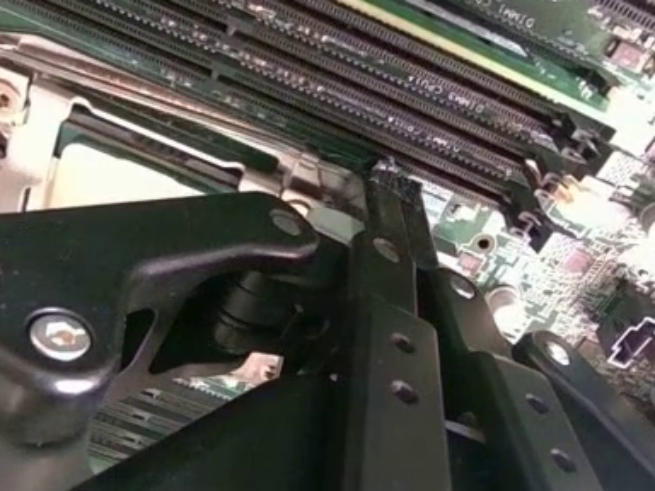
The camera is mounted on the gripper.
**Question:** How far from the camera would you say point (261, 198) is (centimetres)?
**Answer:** 12 centimeters

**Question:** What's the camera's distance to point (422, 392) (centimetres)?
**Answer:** 9 centimeters

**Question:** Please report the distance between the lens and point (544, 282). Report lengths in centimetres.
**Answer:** 17 centimeters

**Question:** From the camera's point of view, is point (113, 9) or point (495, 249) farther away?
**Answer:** point (495, 249)

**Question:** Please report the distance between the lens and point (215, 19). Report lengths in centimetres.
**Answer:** 14 centimeters

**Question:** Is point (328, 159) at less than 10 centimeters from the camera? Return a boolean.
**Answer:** false

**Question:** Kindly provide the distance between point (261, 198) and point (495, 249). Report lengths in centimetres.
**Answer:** 7 centimeters

